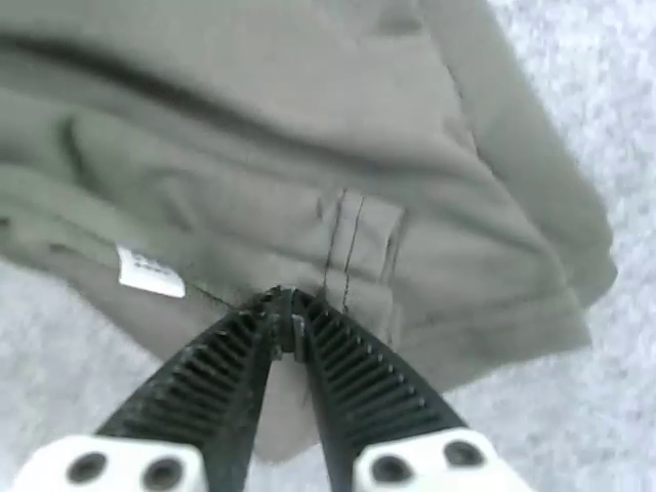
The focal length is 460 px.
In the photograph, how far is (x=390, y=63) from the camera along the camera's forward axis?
130 millimetres

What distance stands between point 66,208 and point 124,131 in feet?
0.101

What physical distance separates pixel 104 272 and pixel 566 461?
204mm

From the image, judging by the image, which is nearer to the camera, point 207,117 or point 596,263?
point 207,117

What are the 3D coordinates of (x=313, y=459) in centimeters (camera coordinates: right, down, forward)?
(-0.4, 9.5, 20.2)

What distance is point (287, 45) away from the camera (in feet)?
0.416

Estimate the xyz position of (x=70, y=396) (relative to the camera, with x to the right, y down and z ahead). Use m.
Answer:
(-0.101, 0.063, 0.188)

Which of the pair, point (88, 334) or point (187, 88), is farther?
point (88, 334)

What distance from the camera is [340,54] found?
128 millimetres

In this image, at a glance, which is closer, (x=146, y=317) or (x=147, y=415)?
(x=147, y=415)

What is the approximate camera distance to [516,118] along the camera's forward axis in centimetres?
13.7

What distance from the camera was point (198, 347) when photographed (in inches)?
4.08

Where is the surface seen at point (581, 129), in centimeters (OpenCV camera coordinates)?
(8.1, -3.4, 14.6)

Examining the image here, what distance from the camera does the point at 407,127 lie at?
131 millimetres

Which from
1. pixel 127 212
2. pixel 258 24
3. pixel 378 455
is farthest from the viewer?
pixel 127 212

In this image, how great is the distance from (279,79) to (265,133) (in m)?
0.015

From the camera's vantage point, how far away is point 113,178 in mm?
139

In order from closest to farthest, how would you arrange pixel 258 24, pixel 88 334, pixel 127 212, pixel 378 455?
pixel 378 455
pixel 258 24
pixel 127 212
pixel 88 334

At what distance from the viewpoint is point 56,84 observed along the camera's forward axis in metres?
0.131

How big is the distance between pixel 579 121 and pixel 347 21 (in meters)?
0.078

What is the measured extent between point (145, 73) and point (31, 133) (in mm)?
39

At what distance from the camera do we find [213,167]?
5.43 inches
